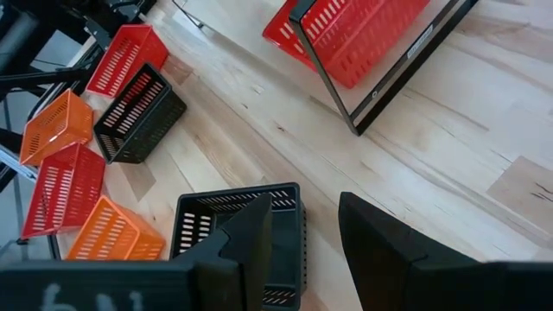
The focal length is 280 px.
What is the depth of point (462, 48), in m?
0.301
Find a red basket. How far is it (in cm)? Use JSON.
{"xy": [48, 208], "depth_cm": 52.5}
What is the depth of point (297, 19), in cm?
16.6
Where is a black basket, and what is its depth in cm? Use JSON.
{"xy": [136, 135], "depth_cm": 44.7}
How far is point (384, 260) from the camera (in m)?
0.068
